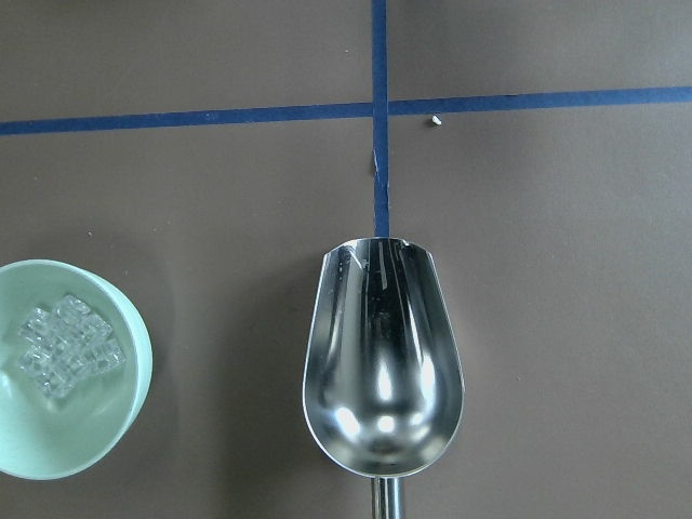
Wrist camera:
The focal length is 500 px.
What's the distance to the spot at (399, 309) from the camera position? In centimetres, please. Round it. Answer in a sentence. In camera coordinates, the spot at (399, 309) has a depth of 32 cm.
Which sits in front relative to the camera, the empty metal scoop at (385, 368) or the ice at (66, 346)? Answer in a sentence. Between the ice at (66, 346) and the empty metal scoop at (385, 368), the nearer to the camera turns out to be the empty metal scoop.
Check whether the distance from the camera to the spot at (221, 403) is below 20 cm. No.
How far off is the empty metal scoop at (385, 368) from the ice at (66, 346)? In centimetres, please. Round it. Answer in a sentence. The estimated distance from the empty metal scoop at (385, 368) to the ice at (66, 346) is 23 cm.
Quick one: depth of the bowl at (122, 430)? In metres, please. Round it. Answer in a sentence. The bowl at (122, 430) has a depth from the camera of 0.31 m.
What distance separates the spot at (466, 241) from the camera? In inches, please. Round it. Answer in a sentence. The camera is separated from the spot at (466, 241) by 13 in.
